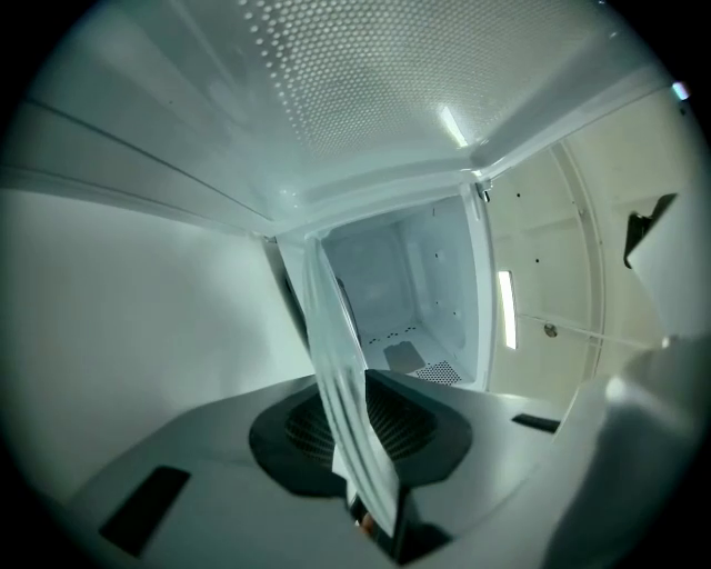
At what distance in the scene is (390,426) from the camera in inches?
3.17

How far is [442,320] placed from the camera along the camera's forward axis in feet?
1.097

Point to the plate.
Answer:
(340, 378)

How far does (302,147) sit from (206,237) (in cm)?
8.7

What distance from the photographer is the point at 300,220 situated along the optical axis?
0.436ft

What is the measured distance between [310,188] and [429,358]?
353mm

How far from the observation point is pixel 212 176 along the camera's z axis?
47 millimetres

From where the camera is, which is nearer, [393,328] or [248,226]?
[248,226]

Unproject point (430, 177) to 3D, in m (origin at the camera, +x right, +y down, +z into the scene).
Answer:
(0.061, -0.087, 0.112)

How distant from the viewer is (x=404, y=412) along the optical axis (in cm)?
6.9

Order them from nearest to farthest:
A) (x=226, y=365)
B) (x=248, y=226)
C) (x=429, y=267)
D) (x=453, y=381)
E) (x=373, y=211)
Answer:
(x=226, y=365) < (x=248, y=226) < (x=373, y=211) < (x=453, y=381) < (x=429, y=267)

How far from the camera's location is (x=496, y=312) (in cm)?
18.7

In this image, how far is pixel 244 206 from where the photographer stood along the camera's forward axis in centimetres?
7.9

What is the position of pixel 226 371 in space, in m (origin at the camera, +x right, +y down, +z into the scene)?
(-0.076, 0.051, 0.080)

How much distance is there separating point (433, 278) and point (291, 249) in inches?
11.39

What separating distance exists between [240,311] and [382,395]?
0.372 feet

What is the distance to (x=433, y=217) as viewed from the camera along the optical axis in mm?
225

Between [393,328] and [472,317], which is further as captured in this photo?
[393,328]
